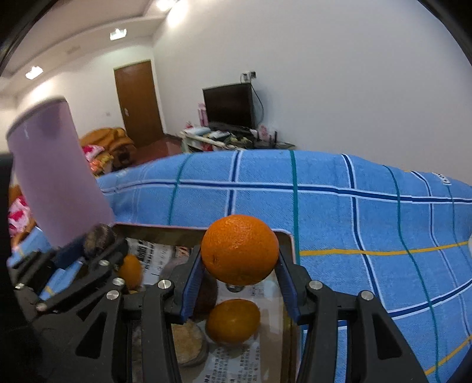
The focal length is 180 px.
Prompt: Give me the width of the orange at pixel (239,247), please.
Response: approximately 45 millimetres

Prompt: Which of these is closer to the viewer: the orange at pixel (239,247) or the black television at pixel (228,104)?
Response: the orange

